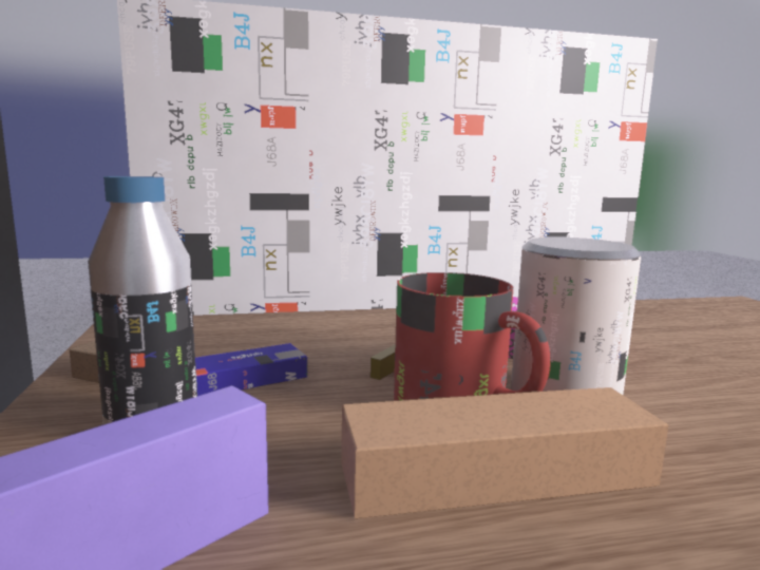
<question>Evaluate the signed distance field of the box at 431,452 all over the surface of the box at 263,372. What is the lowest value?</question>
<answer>roughly 4.7 inches</answer>
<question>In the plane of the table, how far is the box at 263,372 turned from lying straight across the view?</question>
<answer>roughly 30°</answer>
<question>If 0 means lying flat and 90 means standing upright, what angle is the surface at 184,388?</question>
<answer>roughly 90°</answer>
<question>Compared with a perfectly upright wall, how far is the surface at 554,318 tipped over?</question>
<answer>roughly 0°</answer>
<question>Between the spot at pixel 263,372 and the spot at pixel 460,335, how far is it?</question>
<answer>roughly 6.0 inches</answer>
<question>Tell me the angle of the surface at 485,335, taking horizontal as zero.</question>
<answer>roughly 90°</answer>
